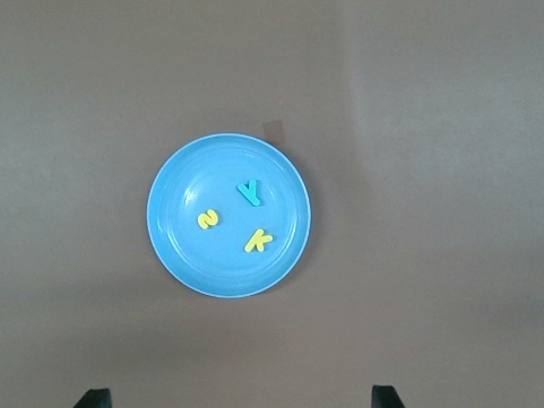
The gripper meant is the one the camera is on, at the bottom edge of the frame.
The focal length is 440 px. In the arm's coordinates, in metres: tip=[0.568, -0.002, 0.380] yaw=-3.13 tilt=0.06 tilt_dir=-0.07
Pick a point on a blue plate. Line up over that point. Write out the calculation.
Blue plate: pixel (183, 180)
Spot straight below the gripper: (283, 254)
Gap right in the picture ~ -0.121 m
Gap up in the picture ~ 0.094 m
Picture right, in the arm's axes = (cos(yaw), sin(yaw)) = (cos(-3.13), sin(-3.13)) = (-1.000, -0.012)
Picture up, in the arm's axes = (-sin(yaw), cos(yaw)) = (0.012, -1.000)
Move = gap right * picture right + gap up * picture up = -0.121 * (-1.000, -0.012) + 0.094 * (0.012, -1.000) = (0.122, -0.093) m
New position = tip + move = (0.568, -0.002) + (0.122, -0.093) = (0.690, -0.095) m
Distance to move = sqrt(0.122**2 + (-0.093)**2) = 0.153 m
Lined up before moving (within 0.02 m)? 0.153 >= 0.02, so no
